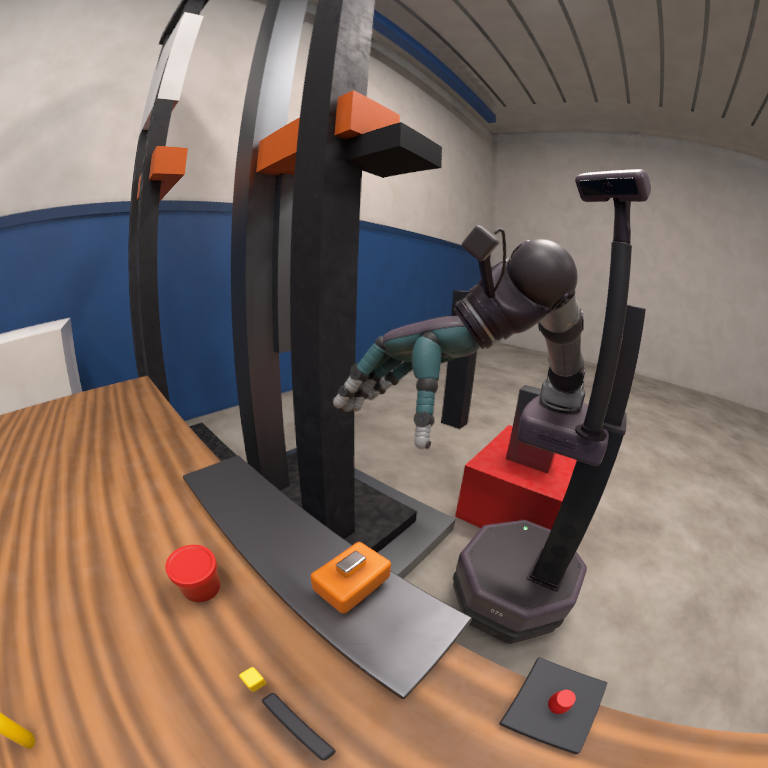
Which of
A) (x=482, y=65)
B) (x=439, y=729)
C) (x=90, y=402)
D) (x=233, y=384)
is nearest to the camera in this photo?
(x=439, y=729)

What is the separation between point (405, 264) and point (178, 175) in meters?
3.68

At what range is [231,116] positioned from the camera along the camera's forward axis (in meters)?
2.11

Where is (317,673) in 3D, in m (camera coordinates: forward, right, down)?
(0.258, -0.073, 0.316)

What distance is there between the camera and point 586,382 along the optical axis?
438.8 cm

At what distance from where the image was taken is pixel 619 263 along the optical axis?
58.1 centimetres

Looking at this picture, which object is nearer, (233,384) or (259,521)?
(259,521)

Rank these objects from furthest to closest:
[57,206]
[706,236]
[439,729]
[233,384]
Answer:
[706,236]
[233,384]
[57,206]
[439,729]

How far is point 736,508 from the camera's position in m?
1.37

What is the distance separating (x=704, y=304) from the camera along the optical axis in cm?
392.3

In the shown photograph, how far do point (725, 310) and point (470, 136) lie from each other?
5957 millimetres

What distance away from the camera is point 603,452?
2.300 feet

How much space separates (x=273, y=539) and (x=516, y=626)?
97.3 centimetres

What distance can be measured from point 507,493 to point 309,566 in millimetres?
1320

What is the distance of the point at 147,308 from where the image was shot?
4.472ft

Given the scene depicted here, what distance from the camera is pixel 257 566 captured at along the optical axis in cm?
39.3

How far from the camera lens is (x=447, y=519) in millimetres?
1594

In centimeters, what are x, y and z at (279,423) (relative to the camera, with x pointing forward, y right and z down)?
(155.9, -51.2, 19.4)

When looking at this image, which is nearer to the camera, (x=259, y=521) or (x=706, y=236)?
(x=259, y=521)

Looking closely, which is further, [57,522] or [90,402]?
[90,402]

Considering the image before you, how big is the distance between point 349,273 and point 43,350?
149.1 centimetres

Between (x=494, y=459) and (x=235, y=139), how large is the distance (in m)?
3.34

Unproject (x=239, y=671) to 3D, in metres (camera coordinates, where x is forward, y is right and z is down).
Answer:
(0.242, -0.160, 0.318)
